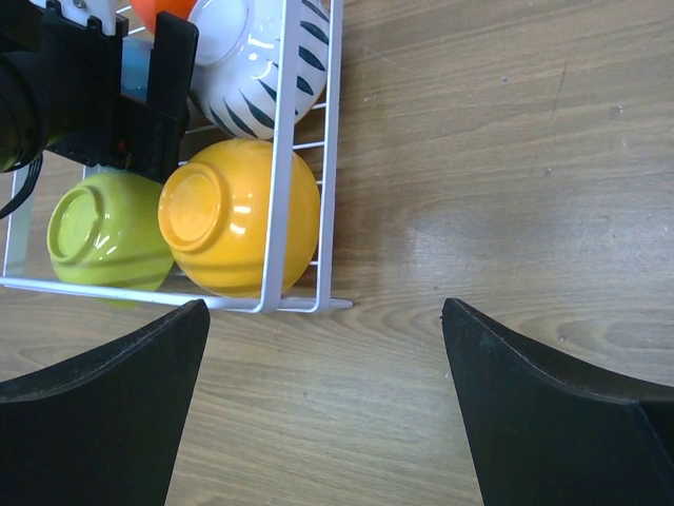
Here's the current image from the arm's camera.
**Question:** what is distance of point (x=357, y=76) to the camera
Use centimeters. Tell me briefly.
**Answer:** In this image, the depth of point (x=357, y=76) is roughly 31.5 cm.

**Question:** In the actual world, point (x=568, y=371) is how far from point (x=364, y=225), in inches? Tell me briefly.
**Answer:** The distance of point (x=568, y=371) from point (x=364, y=225) is about 8.9 in.

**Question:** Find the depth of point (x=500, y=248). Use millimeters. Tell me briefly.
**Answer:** Looking through the camera, point (x=500, y=248) is about 255 mm away.

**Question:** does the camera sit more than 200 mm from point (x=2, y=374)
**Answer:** yes

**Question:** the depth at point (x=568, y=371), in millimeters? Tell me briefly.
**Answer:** Along the camera's viewing axis, point (x=568, y=371) is 81 mm out.

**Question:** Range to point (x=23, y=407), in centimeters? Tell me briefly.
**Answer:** Point (x=23, y=407) is at a depth of 6.4 cm.

